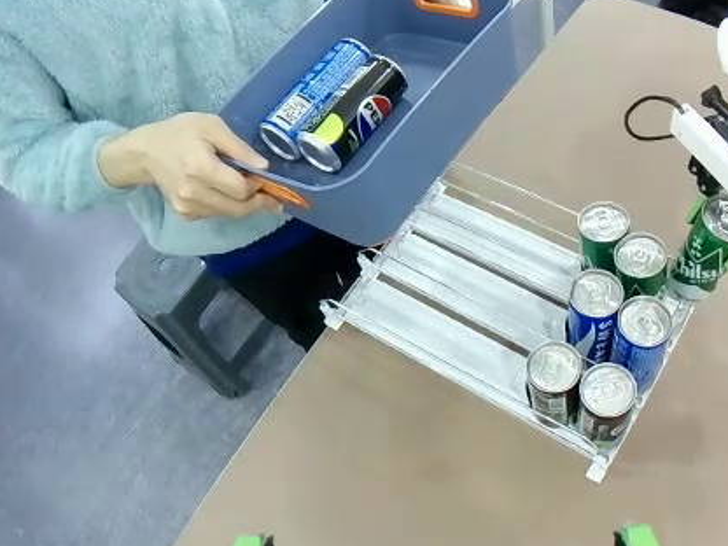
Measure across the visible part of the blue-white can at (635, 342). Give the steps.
Physical size ≈ 4.7 cm
Endpoints: (616, 339), (666, 347)
Size in pixels = √((666 − 616)² + (347 − 339)²) = 51 px
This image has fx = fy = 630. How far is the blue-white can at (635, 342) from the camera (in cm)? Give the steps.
Distance from the camera = focal length × physical size / size in pixels = 630 × 4.7 / 51 = 58.1 cm
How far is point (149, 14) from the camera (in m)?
0.522
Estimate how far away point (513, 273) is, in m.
0.752
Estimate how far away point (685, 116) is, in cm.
39.6
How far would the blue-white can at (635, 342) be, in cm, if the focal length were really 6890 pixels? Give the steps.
Distance from the camera = focal length × physical size / size in pixels = 6890 × 4.7 / 51 = 635.0 cm
